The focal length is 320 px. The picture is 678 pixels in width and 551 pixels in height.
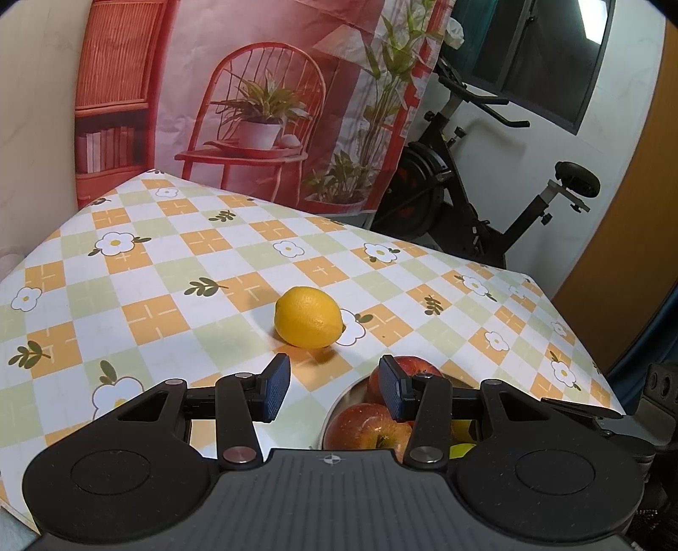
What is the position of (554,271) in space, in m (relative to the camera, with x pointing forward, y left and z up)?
(1.254, -1.065, 0.072)

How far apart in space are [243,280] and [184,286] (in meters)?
0.070

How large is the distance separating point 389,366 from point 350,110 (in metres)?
1.110

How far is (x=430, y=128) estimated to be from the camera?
1.291 metres

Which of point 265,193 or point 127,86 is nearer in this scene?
point 127,86

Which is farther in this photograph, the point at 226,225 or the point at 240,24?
the point at 240,24

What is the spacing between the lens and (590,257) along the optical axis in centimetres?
70.3

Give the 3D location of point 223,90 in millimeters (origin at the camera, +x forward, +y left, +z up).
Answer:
(690, 289, 522)

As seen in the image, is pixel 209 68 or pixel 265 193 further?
pixel 265 193

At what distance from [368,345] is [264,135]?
787 millimetres

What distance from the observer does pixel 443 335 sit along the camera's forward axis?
38.5 centimetres

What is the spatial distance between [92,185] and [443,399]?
0.862 metres

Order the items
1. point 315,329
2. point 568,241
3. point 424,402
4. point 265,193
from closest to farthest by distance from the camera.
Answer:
point 424,402, point 315,329, point 265,193, point 568,241

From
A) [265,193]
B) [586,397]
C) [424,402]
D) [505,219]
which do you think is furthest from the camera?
[505,219]

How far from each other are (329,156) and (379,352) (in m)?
0.947

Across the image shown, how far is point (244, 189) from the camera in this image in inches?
37.47

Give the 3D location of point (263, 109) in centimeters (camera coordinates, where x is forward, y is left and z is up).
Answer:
(81.0, 20.1, 51.6)

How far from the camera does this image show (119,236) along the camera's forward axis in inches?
13.72

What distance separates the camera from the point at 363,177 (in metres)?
1.292

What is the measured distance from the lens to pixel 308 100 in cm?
88.1

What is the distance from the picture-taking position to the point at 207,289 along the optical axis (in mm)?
330

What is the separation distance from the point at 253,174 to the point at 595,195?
4.032 feet

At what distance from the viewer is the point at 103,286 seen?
0.913ft
